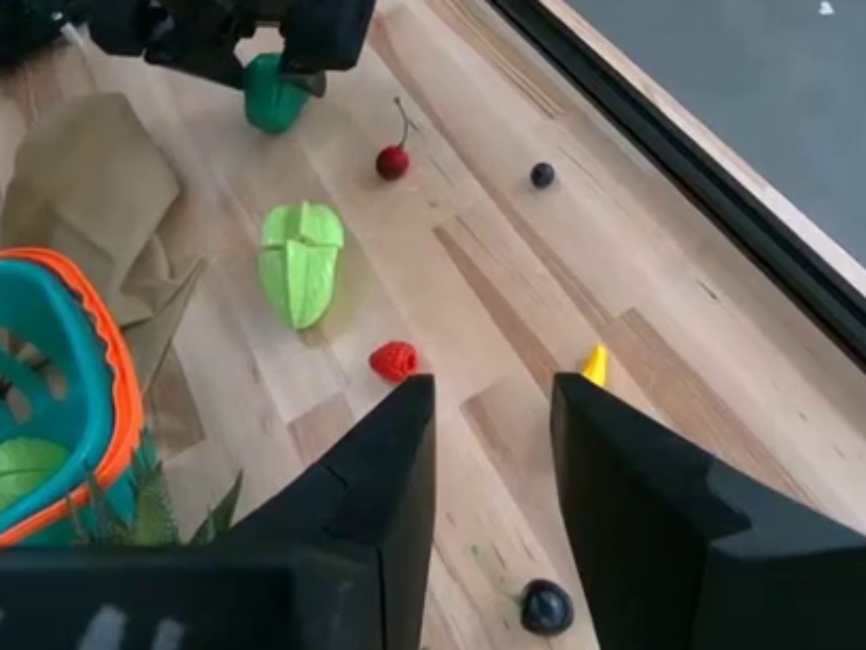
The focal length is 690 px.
From the camera's view, to catch the red berry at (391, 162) before it topples sideways into the green ball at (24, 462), put the support on its right or left side?
=> left
Does a tool sliding straight from the green ball to the red berry move toward the image's right edge?
=> yes
